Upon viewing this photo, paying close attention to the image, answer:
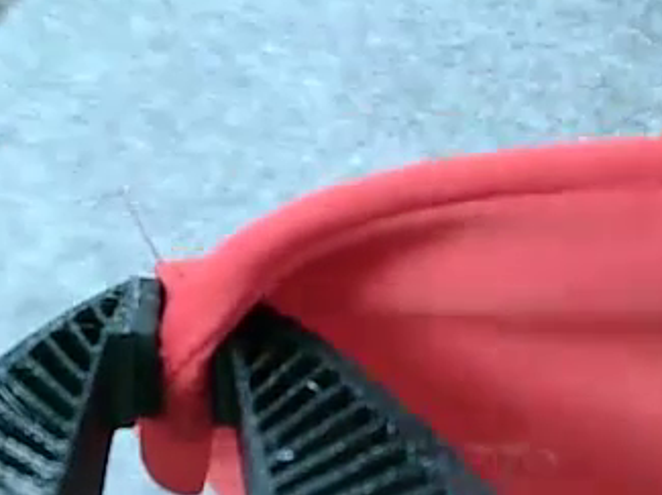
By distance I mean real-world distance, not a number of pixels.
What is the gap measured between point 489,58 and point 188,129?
161 mm

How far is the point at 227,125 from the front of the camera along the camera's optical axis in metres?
0.489

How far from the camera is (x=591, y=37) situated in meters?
0.449

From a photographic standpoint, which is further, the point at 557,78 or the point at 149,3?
the point at 149,3

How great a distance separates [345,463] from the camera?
0.312 ft

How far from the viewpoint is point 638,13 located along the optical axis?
0.447 meters

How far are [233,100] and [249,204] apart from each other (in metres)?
0.069

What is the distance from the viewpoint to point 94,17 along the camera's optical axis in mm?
561

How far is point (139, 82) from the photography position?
52.3cm

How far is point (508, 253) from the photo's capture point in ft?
0.448

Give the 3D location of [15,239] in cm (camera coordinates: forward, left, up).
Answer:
(49.6, 17.3, 0.3)

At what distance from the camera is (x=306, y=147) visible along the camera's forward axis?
0.467 meters

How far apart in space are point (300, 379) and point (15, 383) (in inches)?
1.26

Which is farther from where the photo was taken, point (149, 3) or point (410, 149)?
point (149, 3)

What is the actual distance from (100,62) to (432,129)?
0.215 m

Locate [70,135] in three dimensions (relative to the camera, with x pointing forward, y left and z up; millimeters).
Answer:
(520, 150, 64)
